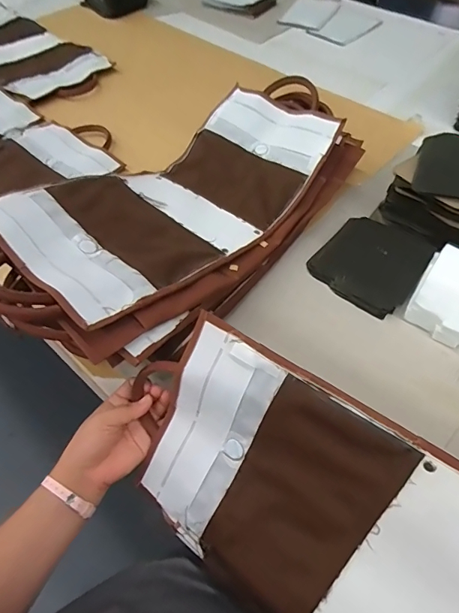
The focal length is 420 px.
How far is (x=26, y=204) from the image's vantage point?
508 mm

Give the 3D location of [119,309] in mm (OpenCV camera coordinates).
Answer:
(-113, 3, 442)

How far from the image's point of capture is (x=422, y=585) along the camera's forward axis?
1.128 ft

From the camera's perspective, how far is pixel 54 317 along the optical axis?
1.416 feet

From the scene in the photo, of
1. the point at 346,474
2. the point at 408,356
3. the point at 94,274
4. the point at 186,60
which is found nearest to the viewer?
the point at 346,474

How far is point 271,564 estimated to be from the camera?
40.8cm

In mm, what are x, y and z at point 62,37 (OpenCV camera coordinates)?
(-444, -717, 1151)

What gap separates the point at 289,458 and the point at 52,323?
26.9 cm

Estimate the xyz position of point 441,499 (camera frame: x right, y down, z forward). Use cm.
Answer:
(16.7, 15.2, 32.9)

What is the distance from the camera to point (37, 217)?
0.500m

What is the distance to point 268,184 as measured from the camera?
672mm

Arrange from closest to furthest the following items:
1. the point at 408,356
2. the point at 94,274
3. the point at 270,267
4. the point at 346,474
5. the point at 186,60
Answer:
the point at 346,474 → the point at 94,274 → the point at 408,356 → the point at 270,267 → the point at 186,60

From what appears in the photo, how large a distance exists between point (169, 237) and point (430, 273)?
359mm

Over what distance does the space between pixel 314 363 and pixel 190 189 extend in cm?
34.2

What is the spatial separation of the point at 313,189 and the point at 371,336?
0.242m

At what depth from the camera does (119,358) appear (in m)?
0.468

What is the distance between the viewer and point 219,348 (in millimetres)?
397

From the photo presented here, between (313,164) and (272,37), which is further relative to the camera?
(272,37)

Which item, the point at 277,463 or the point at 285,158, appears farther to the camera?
the point at 285,158

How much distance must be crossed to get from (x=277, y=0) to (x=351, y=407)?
4.384ft

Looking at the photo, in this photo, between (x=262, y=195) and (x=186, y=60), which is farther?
(x=186, y=60)

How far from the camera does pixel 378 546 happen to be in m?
0.359

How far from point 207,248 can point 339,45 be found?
886 mm
